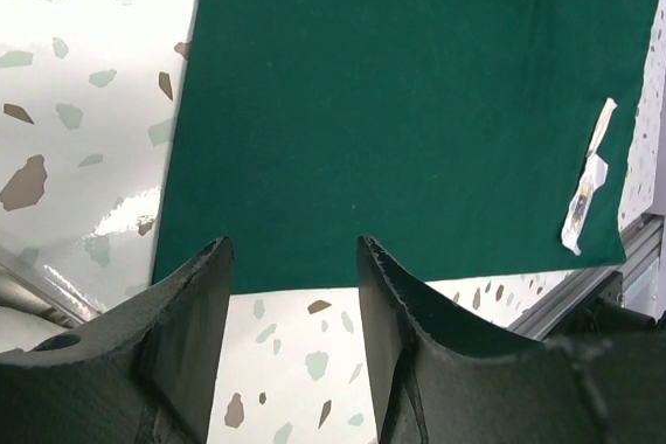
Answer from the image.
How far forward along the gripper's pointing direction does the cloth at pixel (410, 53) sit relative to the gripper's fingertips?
Approximately 17.2 cm.
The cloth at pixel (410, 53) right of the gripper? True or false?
True.
